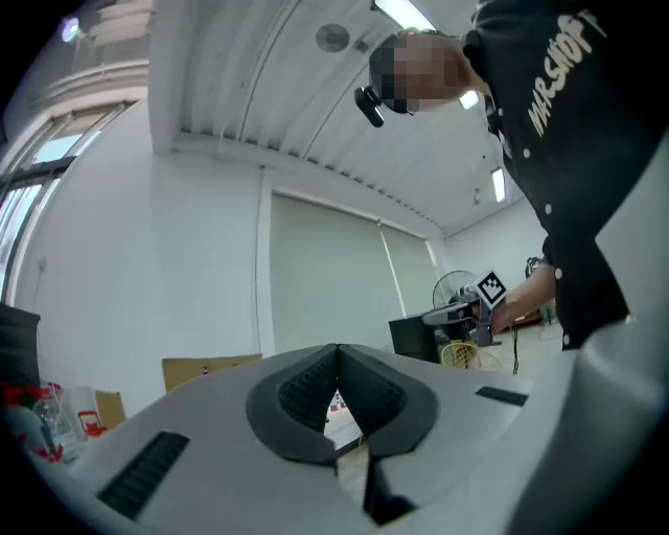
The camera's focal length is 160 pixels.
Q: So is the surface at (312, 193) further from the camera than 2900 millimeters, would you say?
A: No
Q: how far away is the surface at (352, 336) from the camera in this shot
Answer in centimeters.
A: Roughly 158.4 centimeters
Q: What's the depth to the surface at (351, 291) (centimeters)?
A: Roughly 180.2 centimeters
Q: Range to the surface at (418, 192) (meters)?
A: Roughly 2.546 meters
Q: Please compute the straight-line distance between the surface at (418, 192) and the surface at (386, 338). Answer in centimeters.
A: Roughly 252.9 centimeters
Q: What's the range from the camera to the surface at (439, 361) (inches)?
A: Roughly 40.3 inches
